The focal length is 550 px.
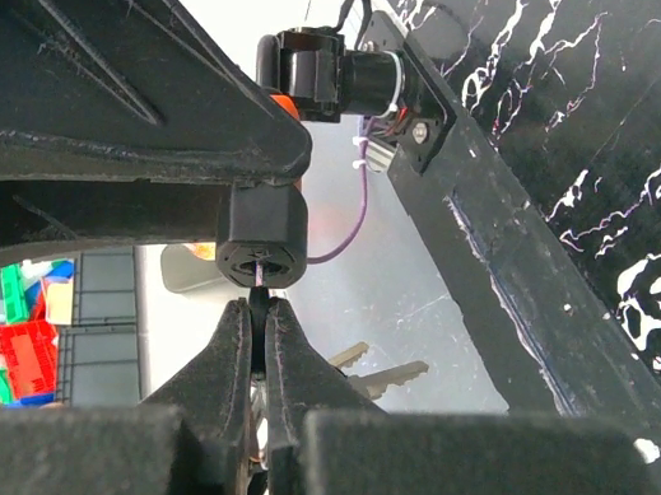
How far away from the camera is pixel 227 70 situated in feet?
0.416

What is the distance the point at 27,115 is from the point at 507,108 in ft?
1.214

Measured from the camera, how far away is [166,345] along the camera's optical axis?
241.6 cm

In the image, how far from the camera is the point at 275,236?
0.419 ft

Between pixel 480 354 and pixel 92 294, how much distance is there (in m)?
2.361

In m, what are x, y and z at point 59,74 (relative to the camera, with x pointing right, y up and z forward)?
(-0.060, 0.038, 0.115)

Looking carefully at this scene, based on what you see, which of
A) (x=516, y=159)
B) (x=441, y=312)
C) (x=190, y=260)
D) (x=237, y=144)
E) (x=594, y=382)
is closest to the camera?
(x=237, y=144)

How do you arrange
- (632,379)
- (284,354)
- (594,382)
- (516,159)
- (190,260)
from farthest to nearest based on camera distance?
1. (190,260)
2. (516,159)
3. (594,382)
4. (632,379)
5. (284,354)

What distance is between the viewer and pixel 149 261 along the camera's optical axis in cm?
269.3

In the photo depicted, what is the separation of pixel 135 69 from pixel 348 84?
0.410 metres

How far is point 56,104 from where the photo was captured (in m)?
0.113

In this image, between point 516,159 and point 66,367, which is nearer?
point 516,159

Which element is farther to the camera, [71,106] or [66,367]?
[66,367]

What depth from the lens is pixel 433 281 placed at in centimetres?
51.5

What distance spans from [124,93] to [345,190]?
0.584 m

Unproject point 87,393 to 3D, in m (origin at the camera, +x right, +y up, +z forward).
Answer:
(-0.993, -0.599, 2.163)

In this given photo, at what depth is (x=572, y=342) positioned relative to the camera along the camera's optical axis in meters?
0.370

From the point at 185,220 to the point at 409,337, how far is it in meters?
0.421

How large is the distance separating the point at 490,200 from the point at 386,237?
172 millimetres

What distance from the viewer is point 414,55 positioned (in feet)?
1.758

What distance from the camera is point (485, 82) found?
1.440ft

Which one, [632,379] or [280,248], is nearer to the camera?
[280,248]

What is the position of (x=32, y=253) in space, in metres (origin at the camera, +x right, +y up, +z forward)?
(-0.089, -0.002, 0.156)
